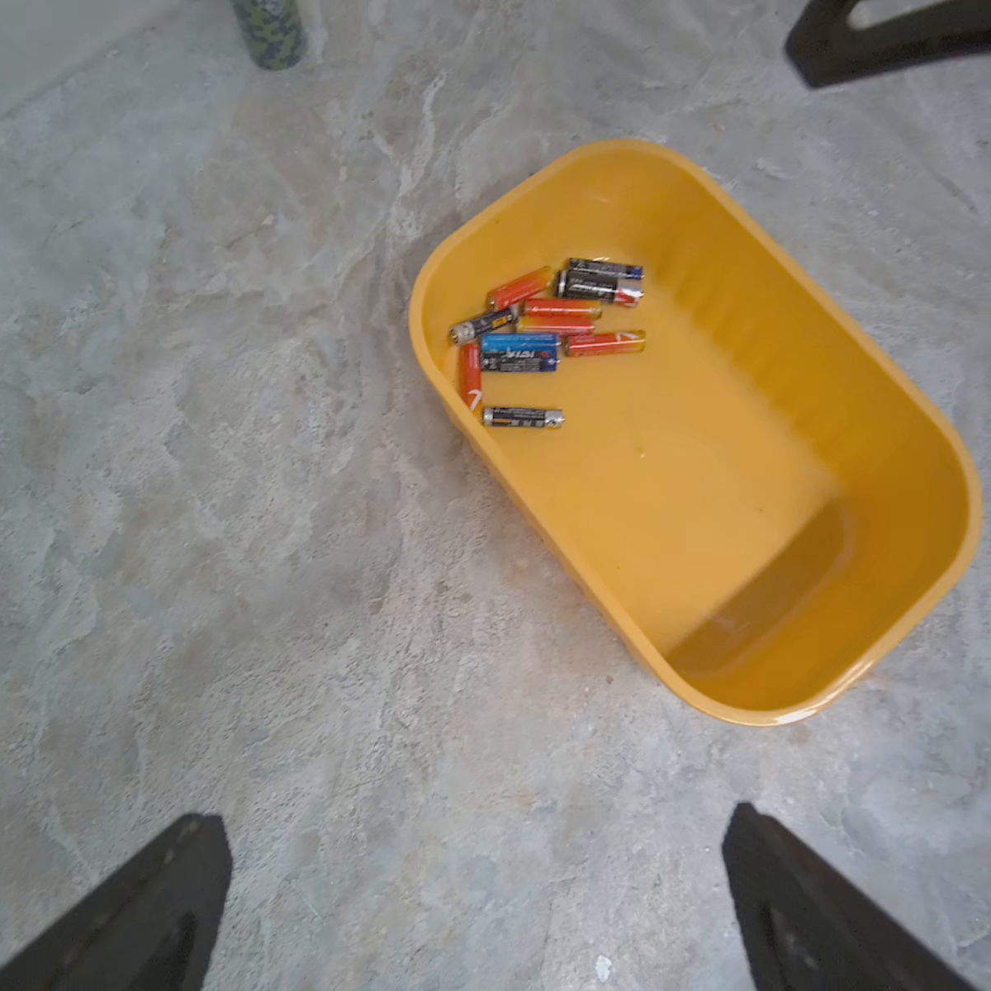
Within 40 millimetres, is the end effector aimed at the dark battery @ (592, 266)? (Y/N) N
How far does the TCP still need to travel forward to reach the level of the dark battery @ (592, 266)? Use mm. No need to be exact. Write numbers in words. two hundred seventy-four millimetres
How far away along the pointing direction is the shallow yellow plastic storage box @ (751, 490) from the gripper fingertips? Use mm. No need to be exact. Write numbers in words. two hundred two millimetres
